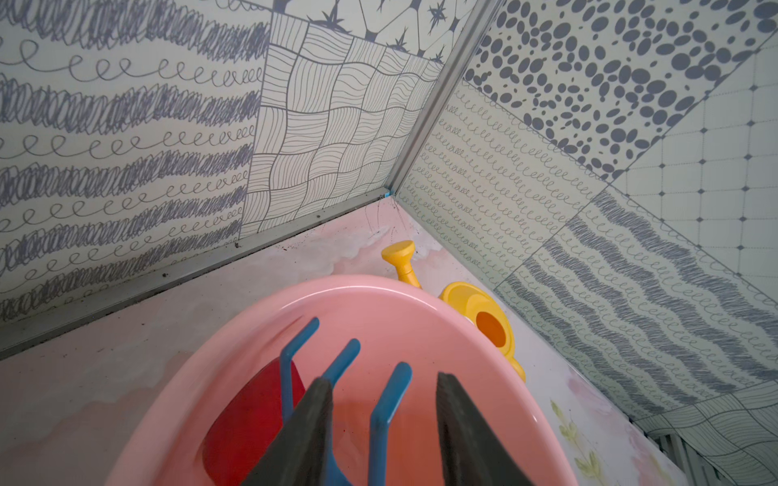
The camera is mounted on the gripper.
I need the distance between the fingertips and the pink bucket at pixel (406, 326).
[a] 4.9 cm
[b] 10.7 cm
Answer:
[b]
